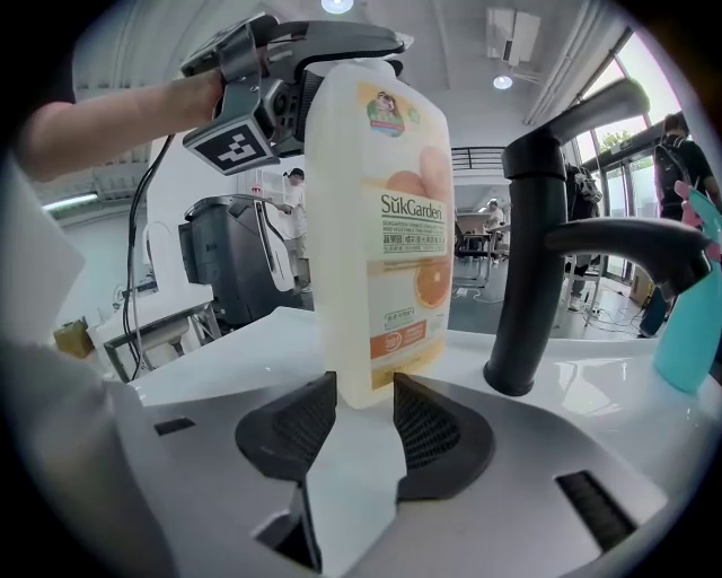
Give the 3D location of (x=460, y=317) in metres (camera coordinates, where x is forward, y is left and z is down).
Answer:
(1.269, -0.786, 0.216)

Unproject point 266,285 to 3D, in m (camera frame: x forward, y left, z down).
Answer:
(1.257, 0.778, -0.049)

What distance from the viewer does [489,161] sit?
3838 millimetres

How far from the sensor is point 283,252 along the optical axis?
1.432 m

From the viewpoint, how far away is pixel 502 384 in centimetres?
10.5

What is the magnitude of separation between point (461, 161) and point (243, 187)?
6030 mm

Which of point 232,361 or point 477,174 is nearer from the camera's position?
point 232,361

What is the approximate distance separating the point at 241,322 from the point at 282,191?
2467 mm

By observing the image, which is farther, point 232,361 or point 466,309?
point 466,309

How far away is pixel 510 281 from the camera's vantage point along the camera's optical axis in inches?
3.72

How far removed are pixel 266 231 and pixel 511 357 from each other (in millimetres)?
1540

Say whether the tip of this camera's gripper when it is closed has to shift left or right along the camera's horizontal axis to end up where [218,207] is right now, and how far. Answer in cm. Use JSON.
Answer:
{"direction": "left", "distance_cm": 98.1}

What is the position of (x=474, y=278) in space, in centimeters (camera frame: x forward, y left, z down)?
(234.6, -169.1, -19.8)

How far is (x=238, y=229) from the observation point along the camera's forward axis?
1007mm

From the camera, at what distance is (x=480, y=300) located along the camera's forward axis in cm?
155.1

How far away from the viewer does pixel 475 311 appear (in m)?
1.348

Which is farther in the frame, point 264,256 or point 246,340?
point 264,256

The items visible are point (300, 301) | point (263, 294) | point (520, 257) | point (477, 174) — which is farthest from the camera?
point (477, 174)

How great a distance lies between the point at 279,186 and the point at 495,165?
19.979ft

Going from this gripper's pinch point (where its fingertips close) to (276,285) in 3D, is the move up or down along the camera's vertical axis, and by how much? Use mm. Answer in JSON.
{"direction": "up", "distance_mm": 105}

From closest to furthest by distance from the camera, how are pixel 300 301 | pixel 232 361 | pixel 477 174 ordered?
pixel 232 361, pixel 300 301, pixel 477 174

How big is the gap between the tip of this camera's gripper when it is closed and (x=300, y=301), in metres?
1.682

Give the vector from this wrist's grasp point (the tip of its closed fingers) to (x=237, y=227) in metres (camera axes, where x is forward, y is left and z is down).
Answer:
(0.891, 0.882, -0.501)

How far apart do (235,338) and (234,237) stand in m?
1.127

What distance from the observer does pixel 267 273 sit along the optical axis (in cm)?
126.7

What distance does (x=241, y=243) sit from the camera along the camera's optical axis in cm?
104.3

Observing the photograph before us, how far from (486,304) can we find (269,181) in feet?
11.218
